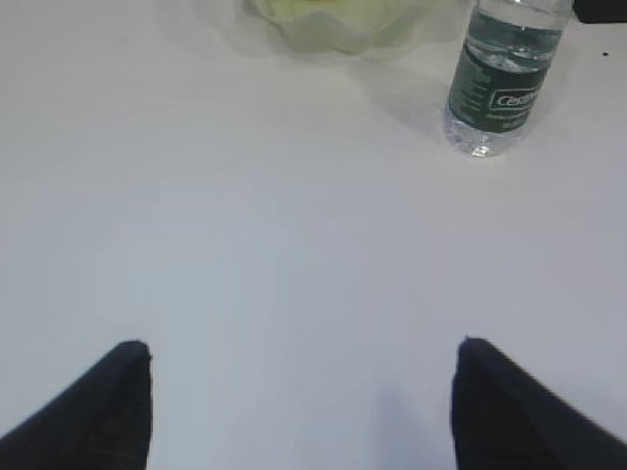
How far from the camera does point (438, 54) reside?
53.9 cm

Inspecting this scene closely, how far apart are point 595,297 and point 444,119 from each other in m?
0.168

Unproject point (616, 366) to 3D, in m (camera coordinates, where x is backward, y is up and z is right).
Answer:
(-0.372, -0.077, 0.176)

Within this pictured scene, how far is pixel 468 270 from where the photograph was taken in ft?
1.334

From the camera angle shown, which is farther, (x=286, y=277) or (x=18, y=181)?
(x=18, y=181)

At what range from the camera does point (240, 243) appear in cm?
41.0

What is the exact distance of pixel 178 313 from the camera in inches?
14.81

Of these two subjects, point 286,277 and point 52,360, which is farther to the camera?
point 286,277

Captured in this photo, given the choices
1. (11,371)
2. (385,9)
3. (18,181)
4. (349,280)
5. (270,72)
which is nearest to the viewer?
(11,371)

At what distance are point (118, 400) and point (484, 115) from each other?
15.15 inches

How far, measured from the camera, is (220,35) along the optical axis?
54.0cm

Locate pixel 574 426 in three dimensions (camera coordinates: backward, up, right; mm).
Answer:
(-89, -27, 36)

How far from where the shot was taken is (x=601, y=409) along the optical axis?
14.03 inches

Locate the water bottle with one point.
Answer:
[505, 60]

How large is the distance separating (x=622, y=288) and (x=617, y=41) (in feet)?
0.874

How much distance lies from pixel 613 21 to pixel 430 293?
0.353m

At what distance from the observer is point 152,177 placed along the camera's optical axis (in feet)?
1.444

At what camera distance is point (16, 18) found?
1.777 feet
